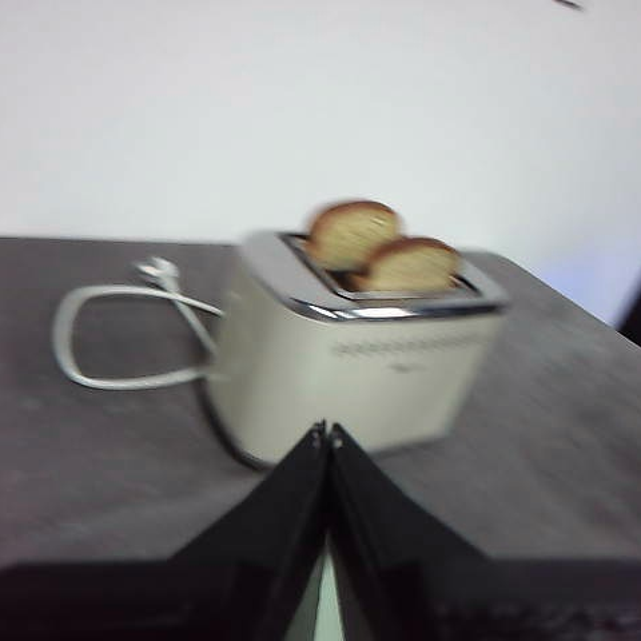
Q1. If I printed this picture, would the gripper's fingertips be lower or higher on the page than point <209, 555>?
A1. higher

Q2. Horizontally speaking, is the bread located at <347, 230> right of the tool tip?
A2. yes

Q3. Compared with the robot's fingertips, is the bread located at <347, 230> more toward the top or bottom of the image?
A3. top

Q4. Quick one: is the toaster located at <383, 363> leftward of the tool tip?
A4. no

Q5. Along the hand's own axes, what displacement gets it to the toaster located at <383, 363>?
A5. right: 48 mm; down: 139 mm; forward: 347 mm

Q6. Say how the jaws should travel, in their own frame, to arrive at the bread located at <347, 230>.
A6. right: 19 mm; down: 42 mm; forward: 425 mm

